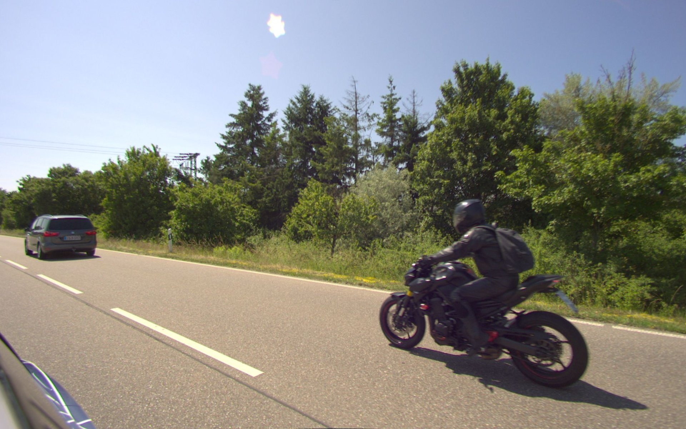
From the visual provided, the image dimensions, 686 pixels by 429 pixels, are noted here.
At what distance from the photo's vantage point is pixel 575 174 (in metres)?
8.49

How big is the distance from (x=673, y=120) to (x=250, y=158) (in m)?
29.2

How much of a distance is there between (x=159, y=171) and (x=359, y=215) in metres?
20.1

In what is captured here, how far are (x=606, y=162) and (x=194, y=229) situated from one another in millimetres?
18740

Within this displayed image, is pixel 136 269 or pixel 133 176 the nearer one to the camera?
pixel 136 269

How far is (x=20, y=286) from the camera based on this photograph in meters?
8.28

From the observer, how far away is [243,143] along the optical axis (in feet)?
110

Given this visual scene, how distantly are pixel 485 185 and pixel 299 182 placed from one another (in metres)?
17.3

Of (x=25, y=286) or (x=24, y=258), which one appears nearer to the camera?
(x=25, y=286)

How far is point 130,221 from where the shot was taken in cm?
2623

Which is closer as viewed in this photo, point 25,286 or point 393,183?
point 25,286

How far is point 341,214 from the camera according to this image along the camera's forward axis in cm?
1646

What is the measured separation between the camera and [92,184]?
39764 mm

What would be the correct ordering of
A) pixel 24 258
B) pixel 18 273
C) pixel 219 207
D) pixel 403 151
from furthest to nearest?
pixel 403 151
pixel 219 207
pixel 24 258
pixel 18 273

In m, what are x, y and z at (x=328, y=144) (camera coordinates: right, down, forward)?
(-0.66, -4.98, 26.64)

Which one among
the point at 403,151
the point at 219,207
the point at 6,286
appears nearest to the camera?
the point at 6,286

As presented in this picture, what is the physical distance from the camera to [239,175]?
32.6 meters

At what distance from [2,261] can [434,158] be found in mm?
17544

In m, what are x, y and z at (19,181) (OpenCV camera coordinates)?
(-40.84, -3.93, 45.74)

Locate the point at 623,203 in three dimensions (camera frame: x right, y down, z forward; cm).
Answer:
(645, -21, 804)

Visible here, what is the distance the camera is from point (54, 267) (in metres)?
11.7

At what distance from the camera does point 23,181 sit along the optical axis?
4513 cm

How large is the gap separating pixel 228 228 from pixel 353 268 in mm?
12267
